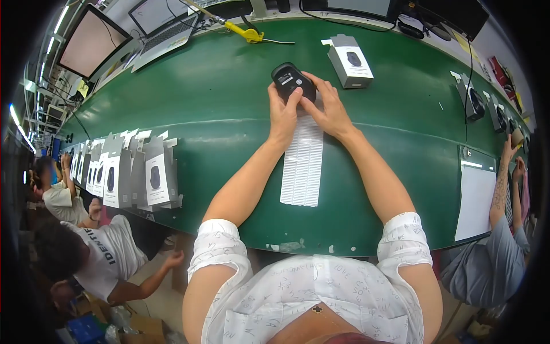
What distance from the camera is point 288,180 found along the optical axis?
37.8 cm

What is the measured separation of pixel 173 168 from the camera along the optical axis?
0.394 meters

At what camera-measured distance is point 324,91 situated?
0.299 metres

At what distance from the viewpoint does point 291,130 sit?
1.037 feet

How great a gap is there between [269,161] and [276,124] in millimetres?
72

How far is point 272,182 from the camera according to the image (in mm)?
374

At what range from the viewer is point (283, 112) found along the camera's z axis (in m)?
0.304

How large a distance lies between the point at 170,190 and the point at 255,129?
241mm

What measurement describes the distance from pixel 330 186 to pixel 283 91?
21.8 centimetres

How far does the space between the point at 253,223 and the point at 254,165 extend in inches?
5.35

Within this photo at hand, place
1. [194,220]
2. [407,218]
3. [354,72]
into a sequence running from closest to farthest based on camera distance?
[407,218] < [354,72] < [194,220]

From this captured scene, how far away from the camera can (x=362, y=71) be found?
32.6 centimetres

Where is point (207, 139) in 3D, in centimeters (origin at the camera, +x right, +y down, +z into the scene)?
(-16.9, -8.6, 42.1)

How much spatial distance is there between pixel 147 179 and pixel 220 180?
0.184 metres

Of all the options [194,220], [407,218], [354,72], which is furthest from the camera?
[194,220]

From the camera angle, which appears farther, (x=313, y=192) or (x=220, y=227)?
(x=313, y=192)

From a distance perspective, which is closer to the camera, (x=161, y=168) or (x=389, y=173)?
(x=389, y=173)

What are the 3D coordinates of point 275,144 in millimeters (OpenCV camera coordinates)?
(4, -54, 325)

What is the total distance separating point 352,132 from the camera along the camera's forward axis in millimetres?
308

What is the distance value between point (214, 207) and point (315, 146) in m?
0.246

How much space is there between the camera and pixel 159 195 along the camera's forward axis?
1.084ft

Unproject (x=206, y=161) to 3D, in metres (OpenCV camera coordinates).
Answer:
(-0.167, -0.029, 0.414)

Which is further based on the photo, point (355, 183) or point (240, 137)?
point (240, 137)
